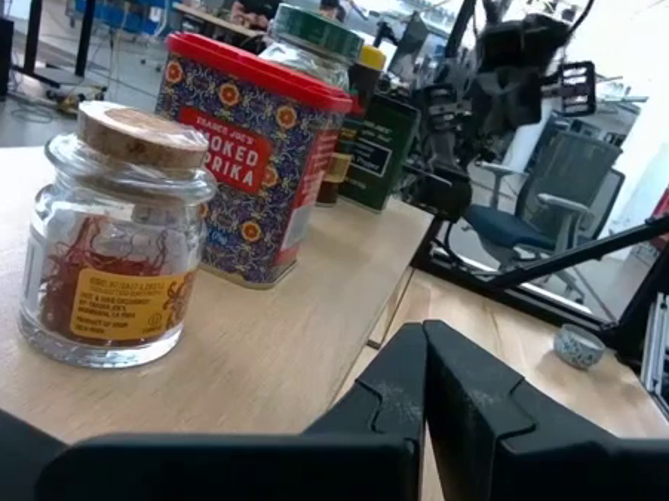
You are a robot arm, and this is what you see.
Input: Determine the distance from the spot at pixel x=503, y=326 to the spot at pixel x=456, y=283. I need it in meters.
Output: It's about 0.125 m.
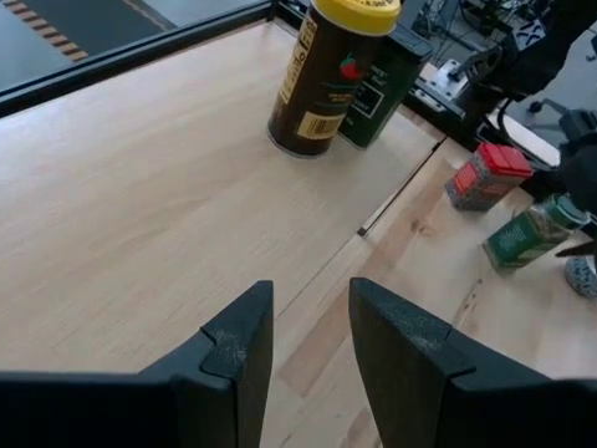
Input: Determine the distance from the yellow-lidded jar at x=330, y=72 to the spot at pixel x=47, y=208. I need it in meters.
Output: It's about 0.176 m.
